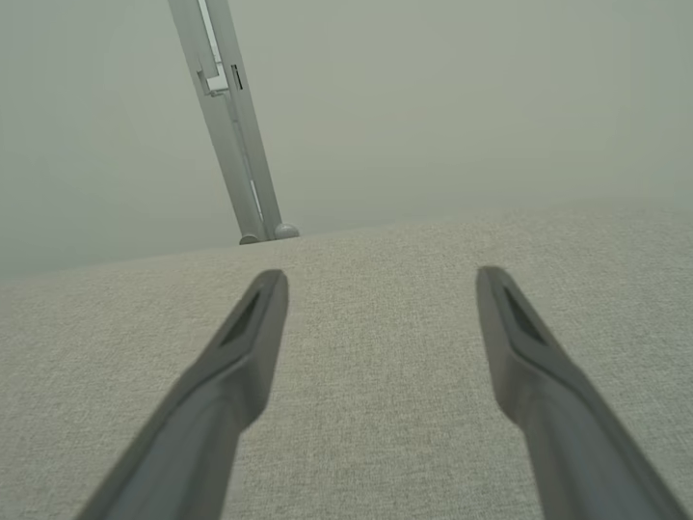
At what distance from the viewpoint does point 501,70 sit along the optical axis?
0.533m

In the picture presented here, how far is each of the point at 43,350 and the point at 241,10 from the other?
15.44 inches

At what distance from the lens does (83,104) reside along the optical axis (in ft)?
1.906

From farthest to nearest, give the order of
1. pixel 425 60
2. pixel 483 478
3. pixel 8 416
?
pixel 425 60
pixel 8 416
pixel 483 478

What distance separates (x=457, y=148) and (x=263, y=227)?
0.901 feet

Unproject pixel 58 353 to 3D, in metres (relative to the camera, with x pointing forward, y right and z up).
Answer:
(0.358, -0.214, -0.069)

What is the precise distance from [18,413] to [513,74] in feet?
1.831

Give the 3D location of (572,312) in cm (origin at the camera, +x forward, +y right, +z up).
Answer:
(31.5, 15.2, -3.5)

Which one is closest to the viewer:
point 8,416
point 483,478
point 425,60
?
point 483,478

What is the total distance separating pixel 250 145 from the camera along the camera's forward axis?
59.0 centimetres

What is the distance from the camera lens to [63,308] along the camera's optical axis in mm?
421

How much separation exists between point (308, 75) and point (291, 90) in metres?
0.027

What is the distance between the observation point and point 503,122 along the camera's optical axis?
561 mm

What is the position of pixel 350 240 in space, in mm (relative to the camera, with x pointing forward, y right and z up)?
(445, 4, 18)

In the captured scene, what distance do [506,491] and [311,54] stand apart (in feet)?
1.569

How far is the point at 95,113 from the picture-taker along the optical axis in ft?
1.922

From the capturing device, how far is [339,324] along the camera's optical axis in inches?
13.19

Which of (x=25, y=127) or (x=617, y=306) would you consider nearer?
(x=617, y=306)

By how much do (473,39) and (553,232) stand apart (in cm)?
25.2

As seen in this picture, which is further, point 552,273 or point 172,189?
point 172,189

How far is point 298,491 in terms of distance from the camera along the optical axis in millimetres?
234

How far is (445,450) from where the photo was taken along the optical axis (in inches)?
9.49
